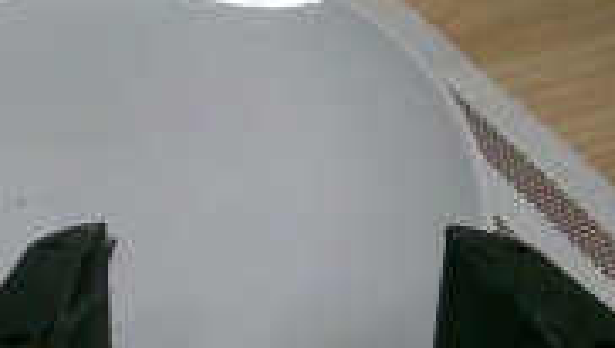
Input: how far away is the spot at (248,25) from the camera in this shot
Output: 22.4 cm
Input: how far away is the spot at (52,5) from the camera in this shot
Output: 22.1 cm
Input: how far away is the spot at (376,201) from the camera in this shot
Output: 18.5 cm
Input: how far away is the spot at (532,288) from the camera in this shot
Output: 8.4 cm
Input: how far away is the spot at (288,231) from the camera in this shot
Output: 17.8 cm
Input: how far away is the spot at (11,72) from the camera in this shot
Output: 20.1 cm
